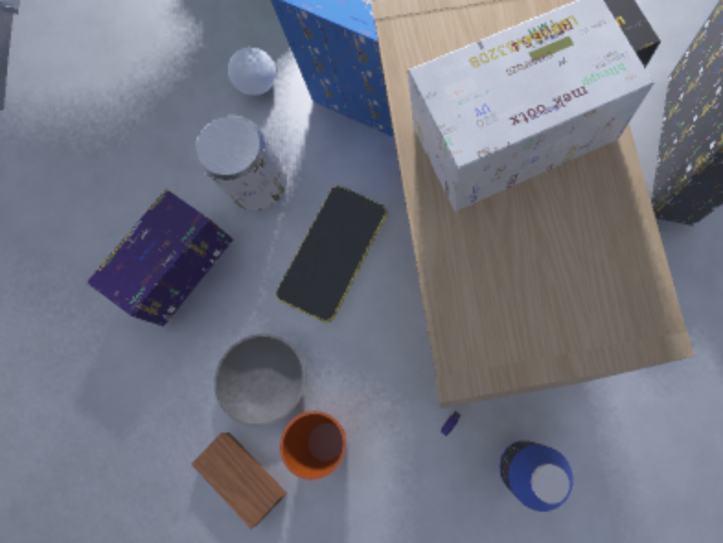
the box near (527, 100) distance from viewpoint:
345 mm
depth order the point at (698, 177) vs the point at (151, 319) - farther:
The point at (151, 319)
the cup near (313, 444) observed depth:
707 mm
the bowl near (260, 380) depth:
730 mm
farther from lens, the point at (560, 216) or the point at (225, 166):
The point at (225, 166)
